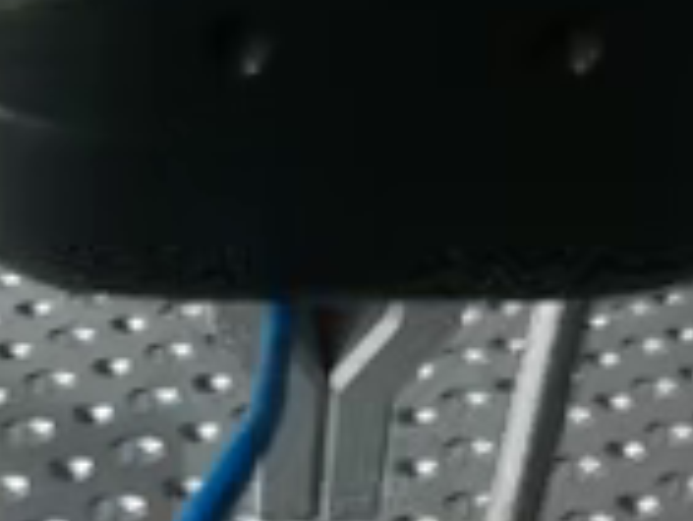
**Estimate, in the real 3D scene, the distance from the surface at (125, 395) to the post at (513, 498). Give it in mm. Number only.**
95

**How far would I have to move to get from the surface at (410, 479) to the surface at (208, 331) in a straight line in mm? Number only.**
65

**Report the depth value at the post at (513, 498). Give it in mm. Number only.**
210

